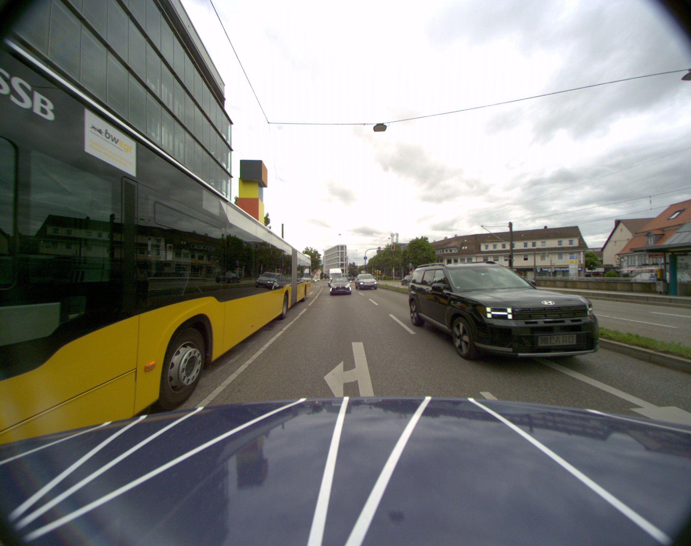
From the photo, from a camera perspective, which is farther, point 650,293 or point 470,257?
point 470,257

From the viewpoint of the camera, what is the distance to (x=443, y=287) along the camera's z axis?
209 inches

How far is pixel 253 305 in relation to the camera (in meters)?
5.24

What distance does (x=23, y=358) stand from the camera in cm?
141

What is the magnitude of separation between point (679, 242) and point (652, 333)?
1638cm

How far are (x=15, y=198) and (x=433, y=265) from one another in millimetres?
62611

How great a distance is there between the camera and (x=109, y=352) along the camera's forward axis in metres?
1.92

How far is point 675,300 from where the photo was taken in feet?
44.3

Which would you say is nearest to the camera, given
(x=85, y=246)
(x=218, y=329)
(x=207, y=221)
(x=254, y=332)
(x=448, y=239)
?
(x=85, y=246)

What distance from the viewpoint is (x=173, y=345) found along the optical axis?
2.76 m

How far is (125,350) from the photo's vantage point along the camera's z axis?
82.0 inches

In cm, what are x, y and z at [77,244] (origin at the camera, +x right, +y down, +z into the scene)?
(-193, -22, 174)

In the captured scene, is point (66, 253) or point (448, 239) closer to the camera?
point (66, 253)

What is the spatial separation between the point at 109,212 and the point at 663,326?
12887mm

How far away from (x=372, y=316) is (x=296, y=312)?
366cm

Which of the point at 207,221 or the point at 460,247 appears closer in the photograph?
the point at 207,221

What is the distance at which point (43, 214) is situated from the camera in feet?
5.11

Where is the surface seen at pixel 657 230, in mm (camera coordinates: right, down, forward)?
(41203, -5984, 32200)

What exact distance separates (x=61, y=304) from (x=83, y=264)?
0.32m

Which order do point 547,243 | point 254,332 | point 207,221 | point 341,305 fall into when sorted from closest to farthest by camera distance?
point 207,221 → point 254,332 → point 341,305 → point 547,243

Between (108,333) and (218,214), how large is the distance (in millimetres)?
2217

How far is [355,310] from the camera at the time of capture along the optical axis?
11324 mm

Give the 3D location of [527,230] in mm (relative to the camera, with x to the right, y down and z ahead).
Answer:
(43635, -10986, 58562)
